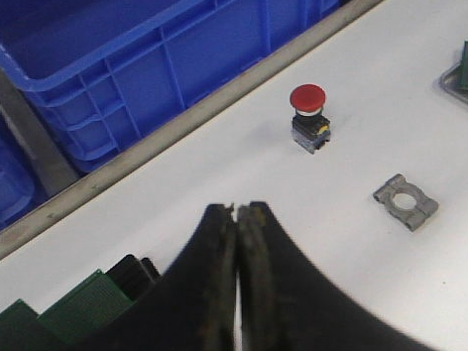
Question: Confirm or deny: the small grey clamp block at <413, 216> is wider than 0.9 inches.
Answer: yes

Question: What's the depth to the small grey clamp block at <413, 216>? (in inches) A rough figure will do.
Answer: 19 inches from the camera.

